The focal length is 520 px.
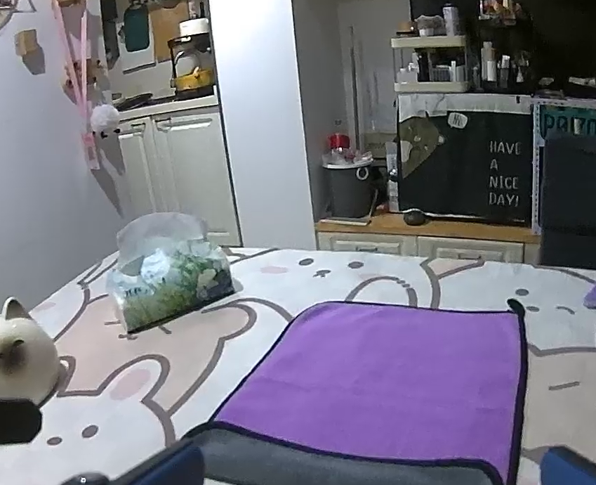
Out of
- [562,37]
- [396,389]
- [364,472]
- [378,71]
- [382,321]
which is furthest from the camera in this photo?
[378,71]

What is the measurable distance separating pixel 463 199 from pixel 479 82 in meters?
0.55

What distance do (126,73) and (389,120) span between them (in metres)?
1.81

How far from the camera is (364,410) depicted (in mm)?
489

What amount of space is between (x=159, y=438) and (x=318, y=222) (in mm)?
2127

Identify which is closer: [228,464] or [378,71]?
[228,464]

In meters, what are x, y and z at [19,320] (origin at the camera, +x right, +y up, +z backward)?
(-0.353, -0.083, -0.586)

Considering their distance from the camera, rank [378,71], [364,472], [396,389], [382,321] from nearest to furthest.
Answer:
[364,472]
[396,389]
[382,321]
[378,71]

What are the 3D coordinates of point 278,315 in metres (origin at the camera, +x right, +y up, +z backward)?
(-0.027, -0.098, -0.704)

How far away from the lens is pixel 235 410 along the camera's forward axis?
0.51 m

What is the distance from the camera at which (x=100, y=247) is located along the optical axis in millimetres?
1417

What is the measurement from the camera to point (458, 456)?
1.344 feet

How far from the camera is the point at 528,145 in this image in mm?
2067

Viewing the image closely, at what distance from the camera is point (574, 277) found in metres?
0.69

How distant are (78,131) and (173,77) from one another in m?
1.85

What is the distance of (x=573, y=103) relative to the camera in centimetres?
189.9

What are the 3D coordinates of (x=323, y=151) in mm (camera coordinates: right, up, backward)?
(122, 456, -2591)

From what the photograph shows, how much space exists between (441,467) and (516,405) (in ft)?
0.39

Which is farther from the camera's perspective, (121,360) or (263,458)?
(121,360)

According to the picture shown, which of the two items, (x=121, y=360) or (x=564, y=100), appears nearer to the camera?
(x=121, y=360)

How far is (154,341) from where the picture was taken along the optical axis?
2.250ft

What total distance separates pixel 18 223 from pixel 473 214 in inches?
73.49

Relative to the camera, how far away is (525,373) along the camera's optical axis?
502mm
